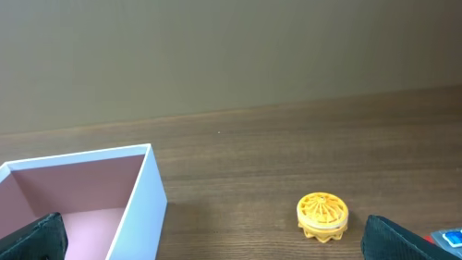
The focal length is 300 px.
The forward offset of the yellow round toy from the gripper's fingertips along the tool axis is 16.9 cm.
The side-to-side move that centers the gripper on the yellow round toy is 10.9 cm to the right.
